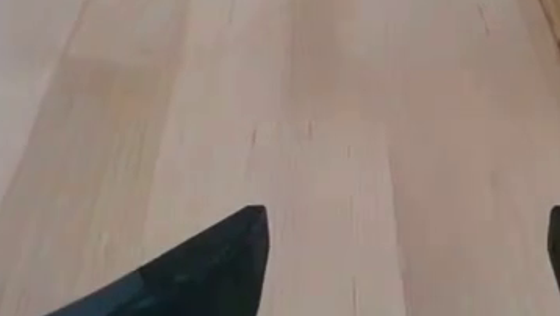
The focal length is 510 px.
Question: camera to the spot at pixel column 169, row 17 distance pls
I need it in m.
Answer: approximately 0.251 metres

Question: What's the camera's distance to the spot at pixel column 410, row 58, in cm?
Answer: approximately 25.1 centimetres

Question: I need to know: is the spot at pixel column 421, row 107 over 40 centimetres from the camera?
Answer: no

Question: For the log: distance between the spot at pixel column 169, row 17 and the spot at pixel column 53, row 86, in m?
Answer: approximately 0.062 metres

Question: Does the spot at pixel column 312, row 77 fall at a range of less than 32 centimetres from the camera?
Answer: yes

